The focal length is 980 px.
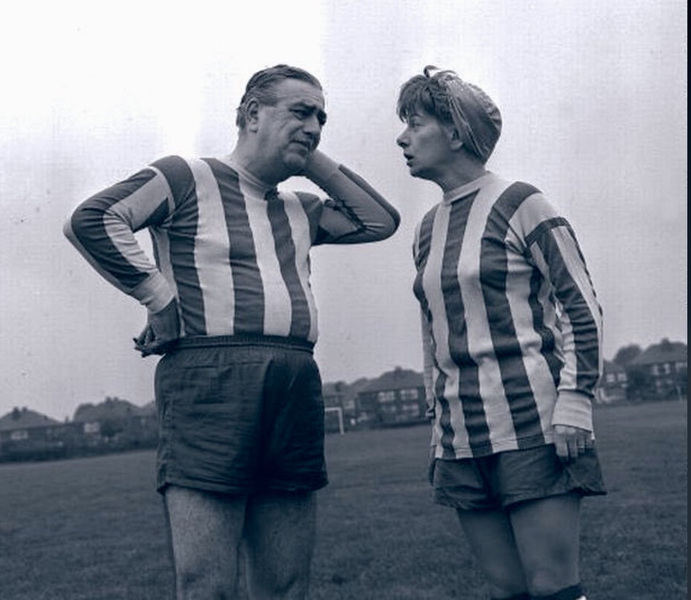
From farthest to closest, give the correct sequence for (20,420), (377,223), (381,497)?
1. (20,420)
2. (381,497)
3. (377,223)

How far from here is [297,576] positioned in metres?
2.77

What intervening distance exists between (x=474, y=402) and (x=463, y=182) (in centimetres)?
66

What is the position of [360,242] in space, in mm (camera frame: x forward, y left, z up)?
(3234, -48, 191)

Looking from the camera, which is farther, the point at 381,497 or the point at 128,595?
the point at 381,497

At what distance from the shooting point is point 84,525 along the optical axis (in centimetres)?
1261

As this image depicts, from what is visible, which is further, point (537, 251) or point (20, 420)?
point (20, 420)

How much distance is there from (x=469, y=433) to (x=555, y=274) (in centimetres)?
49

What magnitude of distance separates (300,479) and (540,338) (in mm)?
775

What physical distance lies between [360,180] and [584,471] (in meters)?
1.23

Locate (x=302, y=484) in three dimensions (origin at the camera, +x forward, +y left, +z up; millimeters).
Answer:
(2762, 121, -519)

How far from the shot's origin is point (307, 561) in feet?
9.20

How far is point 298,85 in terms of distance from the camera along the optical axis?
114 inches

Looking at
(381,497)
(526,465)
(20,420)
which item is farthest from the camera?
(20,420)

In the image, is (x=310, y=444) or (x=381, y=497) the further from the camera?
(x=381, y=497)

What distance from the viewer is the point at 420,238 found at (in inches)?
118

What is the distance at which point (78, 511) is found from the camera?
49.6ft

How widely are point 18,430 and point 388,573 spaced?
2753 inches

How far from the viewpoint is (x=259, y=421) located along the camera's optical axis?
2.67m

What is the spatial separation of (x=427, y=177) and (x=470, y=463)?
852mm

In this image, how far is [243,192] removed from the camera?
2.89 meters

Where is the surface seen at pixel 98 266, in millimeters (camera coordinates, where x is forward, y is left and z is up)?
(2713, 682, 93)

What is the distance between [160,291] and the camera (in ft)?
8.78
